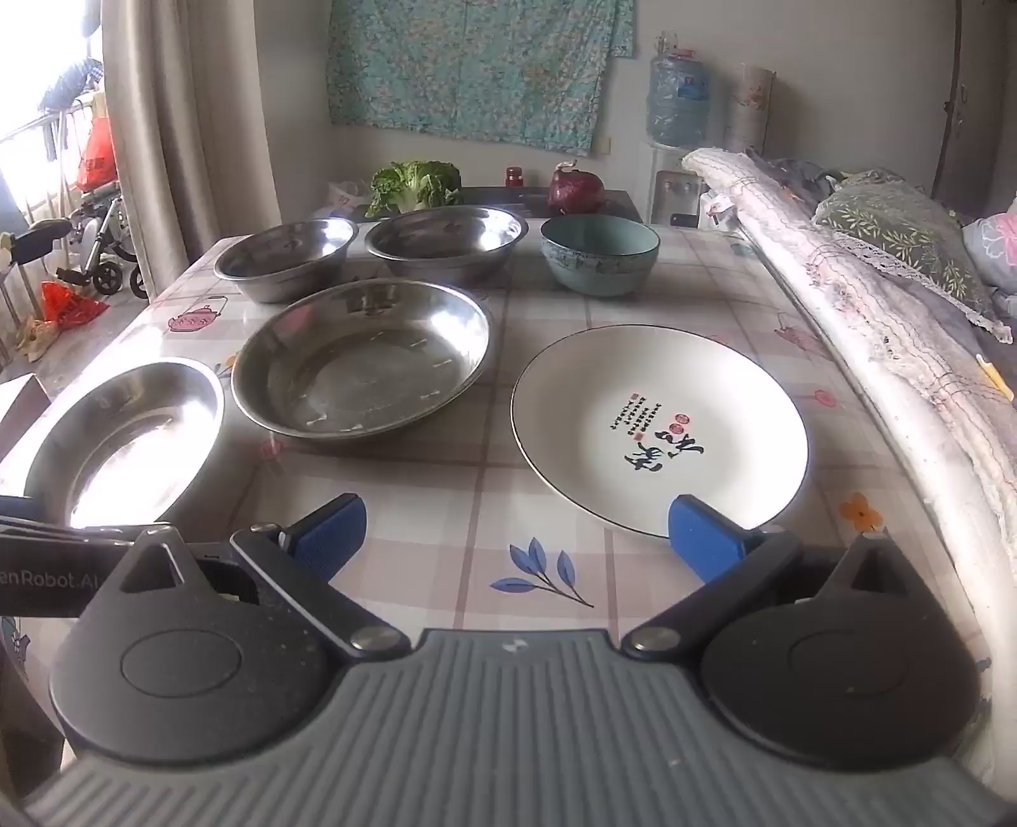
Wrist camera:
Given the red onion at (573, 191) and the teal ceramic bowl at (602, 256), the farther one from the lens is the red onion.
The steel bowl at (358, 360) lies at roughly 15.4in from the camera.
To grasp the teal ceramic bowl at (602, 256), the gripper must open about 4.4in.
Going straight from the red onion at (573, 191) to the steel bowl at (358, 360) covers 20.9in.
